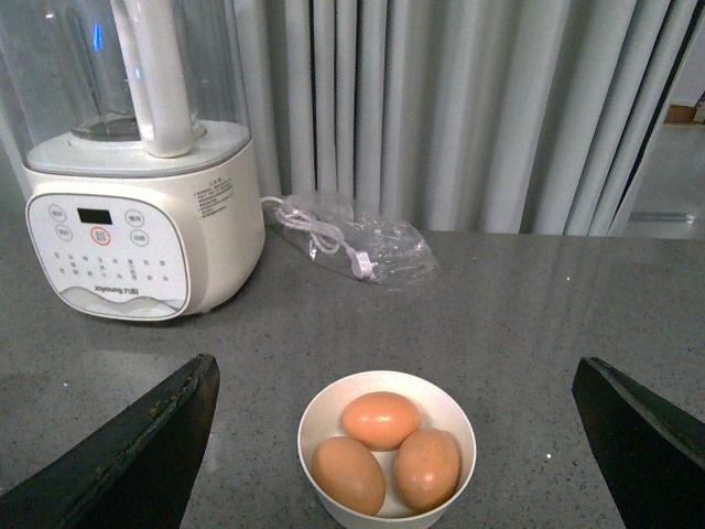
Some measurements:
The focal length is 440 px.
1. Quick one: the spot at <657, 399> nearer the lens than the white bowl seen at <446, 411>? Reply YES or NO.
YES.
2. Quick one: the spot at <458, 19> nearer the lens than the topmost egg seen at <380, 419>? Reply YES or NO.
NO.
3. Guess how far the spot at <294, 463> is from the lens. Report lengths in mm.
The depth is 324 mm.
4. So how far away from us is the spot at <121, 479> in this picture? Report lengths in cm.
Approximately 6.8 cm.
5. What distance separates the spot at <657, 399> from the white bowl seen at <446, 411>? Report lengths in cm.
Around 24.7 cm.
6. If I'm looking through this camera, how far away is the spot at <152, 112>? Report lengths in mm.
Close to 365 mm.
